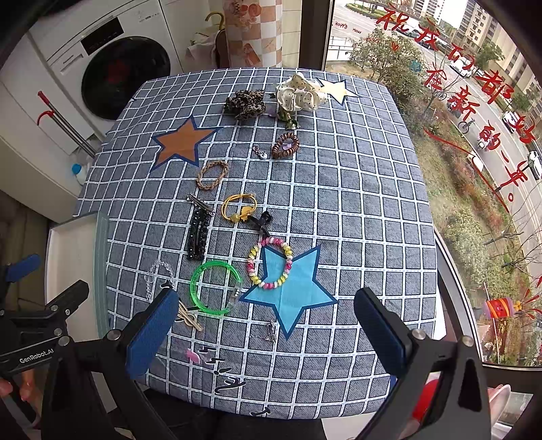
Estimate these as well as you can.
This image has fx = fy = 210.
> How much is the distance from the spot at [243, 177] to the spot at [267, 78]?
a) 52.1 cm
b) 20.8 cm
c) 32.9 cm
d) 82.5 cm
c
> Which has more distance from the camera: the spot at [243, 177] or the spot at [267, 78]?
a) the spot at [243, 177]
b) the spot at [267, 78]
b
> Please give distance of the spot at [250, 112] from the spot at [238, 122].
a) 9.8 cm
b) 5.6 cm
b
